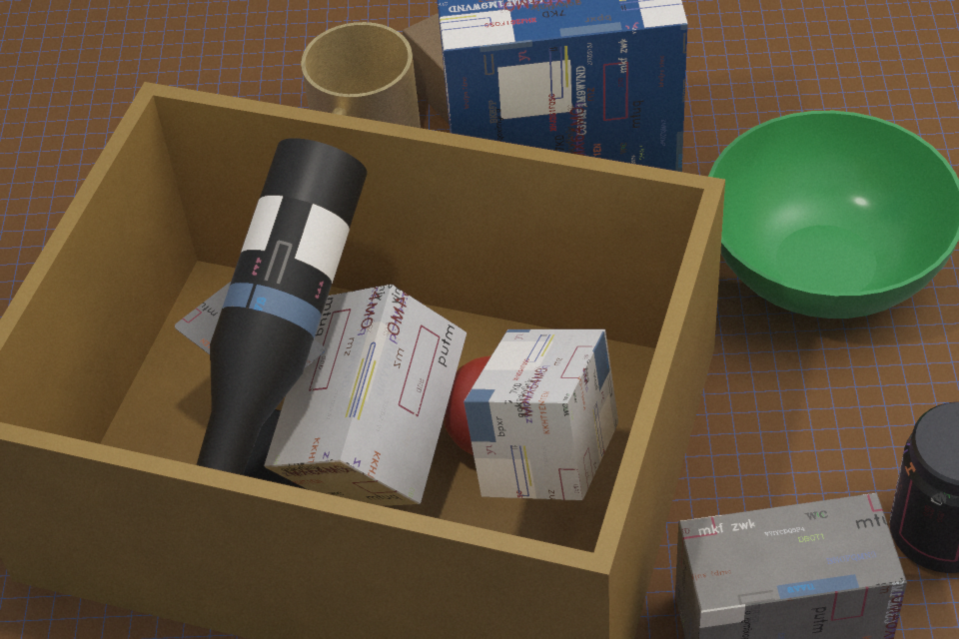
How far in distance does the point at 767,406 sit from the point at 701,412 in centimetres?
4.5

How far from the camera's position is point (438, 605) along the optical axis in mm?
1023

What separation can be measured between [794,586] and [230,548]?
0.33m

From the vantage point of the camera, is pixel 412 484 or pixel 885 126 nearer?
pixel 412 484

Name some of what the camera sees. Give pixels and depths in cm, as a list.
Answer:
- box (542, 414): 104.0 cm

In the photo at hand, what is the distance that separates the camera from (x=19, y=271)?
1.34 m

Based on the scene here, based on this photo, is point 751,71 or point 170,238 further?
point 751,71

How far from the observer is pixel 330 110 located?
52.57 inches

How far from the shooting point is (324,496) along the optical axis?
0.99 m

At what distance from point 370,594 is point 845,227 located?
49.1 cm

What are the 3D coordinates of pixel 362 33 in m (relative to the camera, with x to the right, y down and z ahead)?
(-0.090, -0.220, 1.376)

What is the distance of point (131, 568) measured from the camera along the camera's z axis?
1.10m

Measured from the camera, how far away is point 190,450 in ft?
4.00

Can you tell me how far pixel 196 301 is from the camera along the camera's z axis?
1309mm

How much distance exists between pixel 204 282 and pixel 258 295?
9.52 inches

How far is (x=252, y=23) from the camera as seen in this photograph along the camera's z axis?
1511 mm

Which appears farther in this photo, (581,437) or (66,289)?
(66,289)

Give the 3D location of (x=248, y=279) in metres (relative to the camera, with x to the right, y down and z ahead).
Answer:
(-0.142, -0.025, 1.095)
